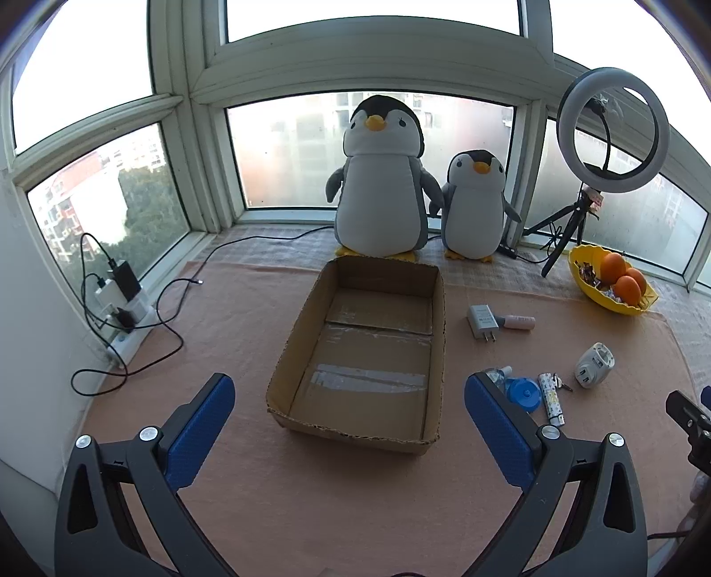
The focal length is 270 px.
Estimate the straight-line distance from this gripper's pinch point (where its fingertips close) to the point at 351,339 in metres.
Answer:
0.244

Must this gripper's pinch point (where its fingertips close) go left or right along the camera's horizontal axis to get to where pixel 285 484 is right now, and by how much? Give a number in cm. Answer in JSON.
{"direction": "left", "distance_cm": 6.9}

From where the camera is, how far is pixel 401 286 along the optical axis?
1.394ft

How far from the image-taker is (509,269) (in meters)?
0.485

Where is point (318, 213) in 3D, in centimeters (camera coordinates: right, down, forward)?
(-7.5, -19.8, 63.1)

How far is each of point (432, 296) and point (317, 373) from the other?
213 millimetres

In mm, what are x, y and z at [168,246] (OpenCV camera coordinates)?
(-436, -121, 545)

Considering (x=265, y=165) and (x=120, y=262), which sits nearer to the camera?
(x=120, y=262)

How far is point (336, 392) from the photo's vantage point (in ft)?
1.034

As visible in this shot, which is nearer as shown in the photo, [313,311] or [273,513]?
[273,513]

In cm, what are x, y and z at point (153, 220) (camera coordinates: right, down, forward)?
(-44.3, -17.2, 48.5)

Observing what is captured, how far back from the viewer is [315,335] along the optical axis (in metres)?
0.373

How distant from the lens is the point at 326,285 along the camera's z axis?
15.97 inches

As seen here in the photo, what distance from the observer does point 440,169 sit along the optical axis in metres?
0.508

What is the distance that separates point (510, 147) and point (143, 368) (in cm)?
78.6

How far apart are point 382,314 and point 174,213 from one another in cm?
54.4

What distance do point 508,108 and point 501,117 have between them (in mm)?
26

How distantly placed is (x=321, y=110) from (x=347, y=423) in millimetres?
566

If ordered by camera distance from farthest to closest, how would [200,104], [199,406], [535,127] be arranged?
1. [200,104]
2. [535,127]
3. [199,406]

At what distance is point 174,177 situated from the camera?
0.513 meters

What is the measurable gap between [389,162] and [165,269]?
50.6 centimetres

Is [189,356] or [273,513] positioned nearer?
[273,513]

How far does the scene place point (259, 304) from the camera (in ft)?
1.440

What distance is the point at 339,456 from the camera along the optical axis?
0.857ft

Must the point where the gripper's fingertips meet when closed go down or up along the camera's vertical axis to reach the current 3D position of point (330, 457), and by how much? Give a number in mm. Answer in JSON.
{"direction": "down", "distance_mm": 139}

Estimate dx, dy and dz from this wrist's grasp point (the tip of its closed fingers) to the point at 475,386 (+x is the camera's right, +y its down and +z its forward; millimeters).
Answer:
(49, 0, -35)

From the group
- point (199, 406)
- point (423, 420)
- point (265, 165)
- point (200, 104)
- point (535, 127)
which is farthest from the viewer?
point (265, 165)
